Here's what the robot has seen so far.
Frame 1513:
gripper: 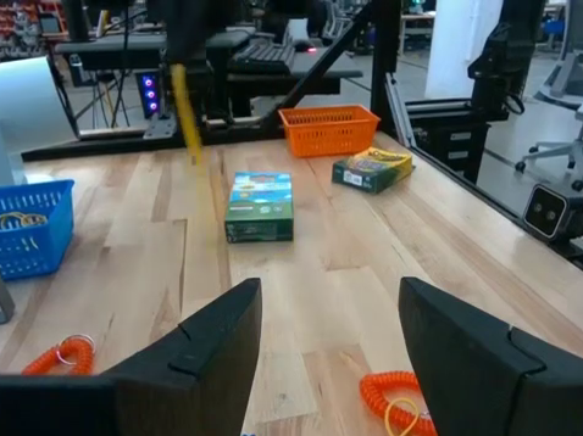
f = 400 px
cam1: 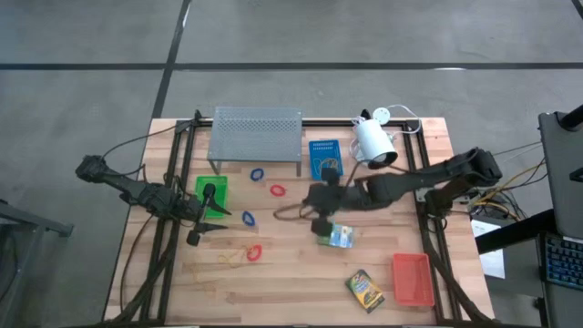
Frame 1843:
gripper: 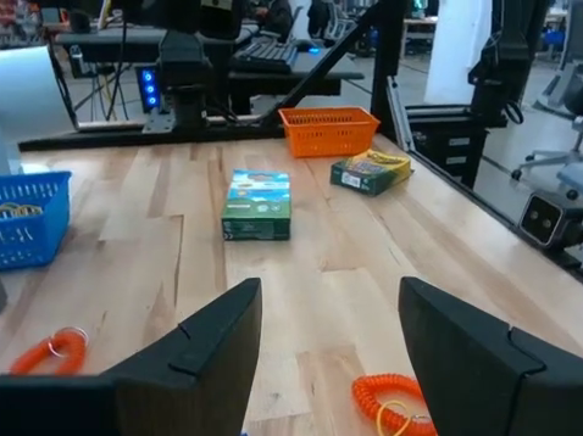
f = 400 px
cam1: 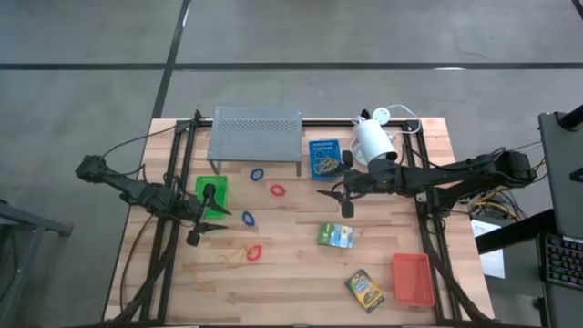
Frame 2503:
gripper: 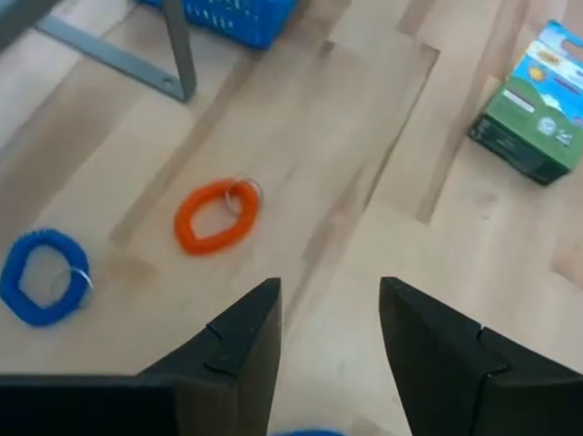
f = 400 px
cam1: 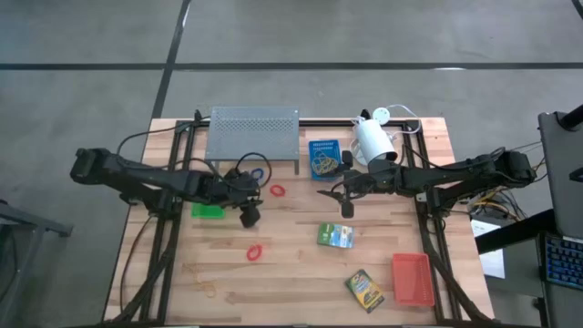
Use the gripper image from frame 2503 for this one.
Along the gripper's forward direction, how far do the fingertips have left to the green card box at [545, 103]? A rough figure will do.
~202 mm.

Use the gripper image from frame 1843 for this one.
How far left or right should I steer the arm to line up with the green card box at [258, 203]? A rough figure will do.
Left: 54 mm.

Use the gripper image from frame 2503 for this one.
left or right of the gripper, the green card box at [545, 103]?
Right.

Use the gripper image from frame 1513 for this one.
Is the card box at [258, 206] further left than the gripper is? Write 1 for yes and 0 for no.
1

